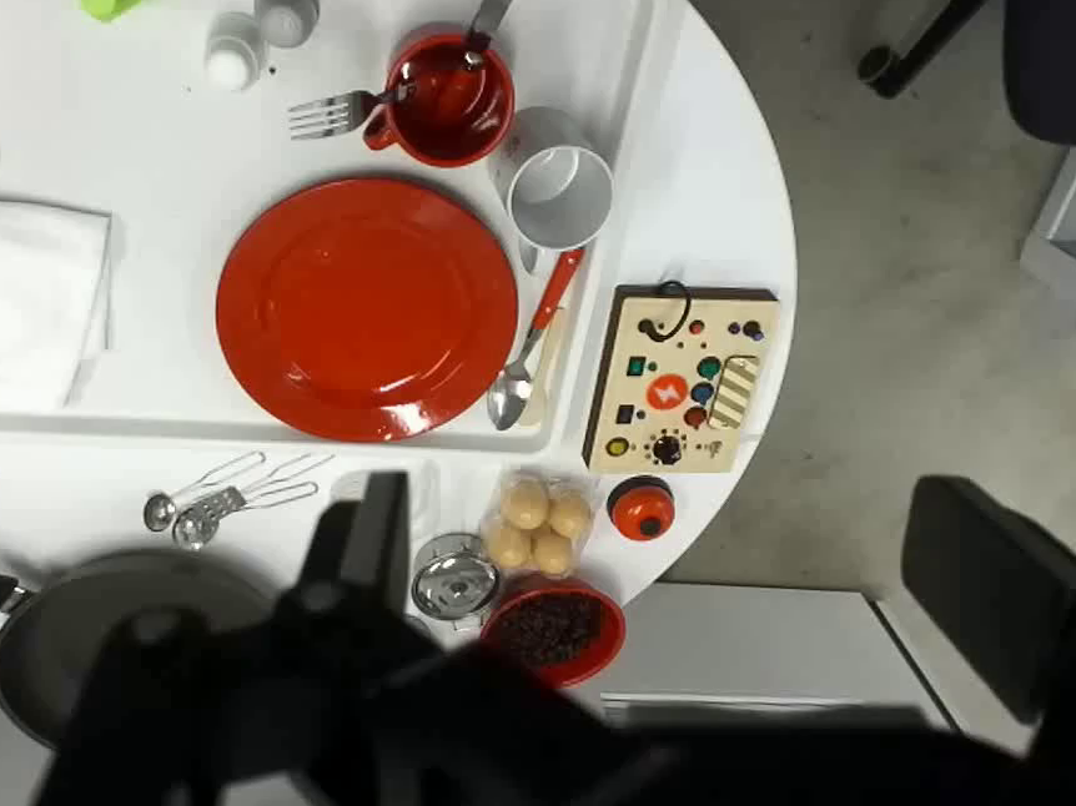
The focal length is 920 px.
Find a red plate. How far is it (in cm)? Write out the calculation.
Location: (366, 307)
Edge pixels: (216, 310), (516, 310)
Span in pixels = 516 − 216 = 300 px
Physical span ≈ 25.1 cm
Depth = focal length × physical span ÷ span in pixels = 920 × 25.1 ÷ 300 = 77.0 cm
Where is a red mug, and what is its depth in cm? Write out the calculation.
Location: (449, 122)
Edge pixels: (387, 78), (507, 129)
Span in pixels = √((507 − 387)² + (129 − 78)²) = 130 px
Physical span ≈ 9.1 cm
Depth = focal length × physical span ÷ span in pixels = 920 × 9.1 ÷ 130 = 64.4 cm
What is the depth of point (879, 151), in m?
1.573
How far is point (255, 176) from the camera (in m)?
0.717
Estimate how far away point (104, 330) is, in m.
0.769
